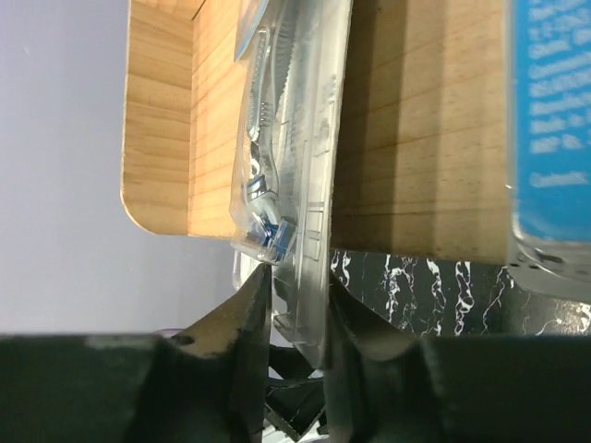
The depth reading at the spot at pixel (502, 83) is 8.9 centimeters.
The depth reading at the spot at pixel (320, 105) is 11.9 centimeters.
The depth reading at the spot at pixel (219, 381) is 5.6 centimeters.
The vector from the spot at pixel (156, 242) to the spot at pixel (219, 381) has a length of 71.8 centimeters.
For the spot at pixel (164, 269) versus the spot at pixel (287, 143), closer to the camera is the spot at pixel (287, 143).
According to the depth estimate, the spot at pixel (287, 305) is 13.0 centimeters from the camera.
